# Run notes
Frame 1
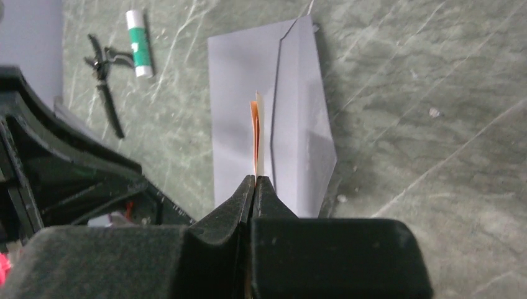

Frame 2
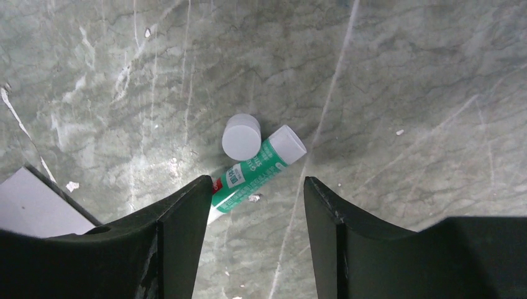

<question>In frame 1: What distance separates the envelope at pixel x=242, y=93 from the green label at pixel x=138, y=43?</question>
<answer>approx 0.172m</answer>
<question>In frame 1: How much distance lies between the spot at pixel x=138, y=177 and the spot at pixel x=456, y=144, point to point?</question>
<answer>0.245m or so.</answer>
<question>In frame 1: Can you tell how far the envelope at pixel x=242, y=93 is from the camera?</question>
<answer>Somewhere near 0.272m.</answer>
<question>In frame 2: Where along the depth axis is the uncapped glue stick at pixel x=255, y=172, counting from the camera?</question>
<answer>About 0.145m.</answer>
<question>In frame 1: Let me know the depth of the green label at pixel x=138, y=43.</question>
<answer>About 0.339m from the camera.</answer>
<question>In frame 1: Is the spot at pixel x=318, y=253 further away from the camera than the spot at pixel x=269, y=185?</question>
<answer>no</answer>
